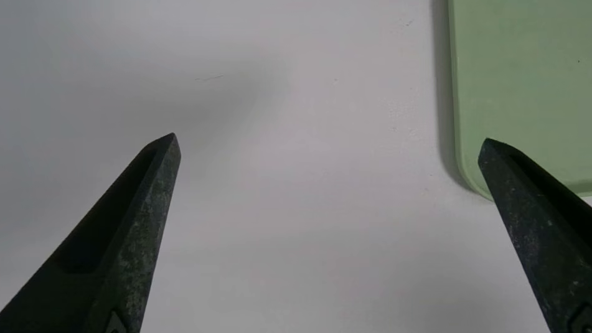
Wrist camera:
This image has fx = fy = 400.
Input: what depth is the spot at pixel (111, 303) at
Output: 7.5 centimeters
Input: what depth is the spot at pixel (203, 279) at
Output: 25.8 centimeters
Input: what depth is the spot at pixel (225, 4) at
Output: 24.4 centimeters
